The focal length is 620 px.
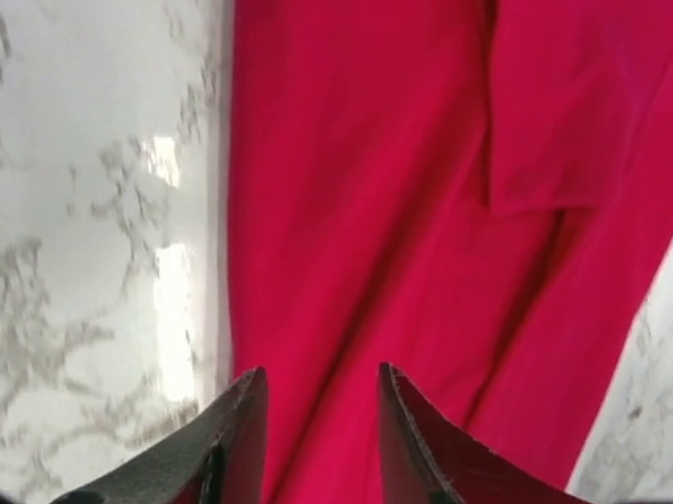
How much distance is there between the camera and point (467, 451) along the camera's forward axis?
0.300ft

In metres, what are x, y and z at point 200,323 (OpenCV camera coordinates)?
(-0.043, 0.023, 0.196)

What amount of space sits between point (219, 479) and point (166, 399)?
125 mm

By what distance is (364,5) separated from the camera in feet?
0.598

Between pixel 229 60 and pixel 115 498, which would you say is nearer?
pixel 115 498

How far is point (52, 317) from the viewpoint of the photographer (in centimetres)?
17.2

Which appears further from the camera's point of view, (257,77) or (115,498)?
(257,77)

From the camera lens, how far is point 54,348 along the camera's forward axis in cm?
17.5

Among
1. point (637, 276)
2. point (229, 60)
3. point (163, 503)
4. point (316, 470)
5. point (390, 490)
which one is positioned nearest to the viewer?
point (163, 503)

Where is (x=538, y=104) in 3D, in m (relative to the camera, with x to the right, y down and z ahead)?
(0.069, -0.050, 0.217)

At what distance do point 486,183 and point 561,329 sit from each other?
91 millimetres

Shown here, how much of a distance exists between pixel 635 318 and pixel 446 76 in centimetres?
19.2

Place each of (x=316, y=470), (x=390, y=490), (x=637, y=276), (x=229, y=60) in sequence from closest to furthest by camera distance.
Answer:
1. (x=390, y=490)
2. (x=229, y=60)
3. (x=316, y=470)
4. (x=637, y=276)

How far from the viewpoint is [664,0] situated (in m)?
0.240

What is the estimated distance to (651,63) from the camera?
9.77 inches

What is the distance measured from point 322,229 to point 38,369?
0.311 feet

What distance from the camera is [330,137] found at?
0.625 feet

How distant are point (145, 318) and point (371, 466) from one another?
119mm

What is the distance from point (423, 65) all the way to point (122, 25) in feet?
0.292

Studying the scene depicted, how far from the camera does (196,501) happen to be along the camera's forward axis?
2.82 inches

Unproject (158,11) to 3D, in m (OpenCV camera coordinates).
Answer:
(-0.045, -0.061, 0.161)

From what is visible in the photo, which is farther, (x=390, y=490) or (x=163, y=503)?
(x=390, y=490)

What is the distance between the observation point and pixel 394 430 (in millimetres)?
109
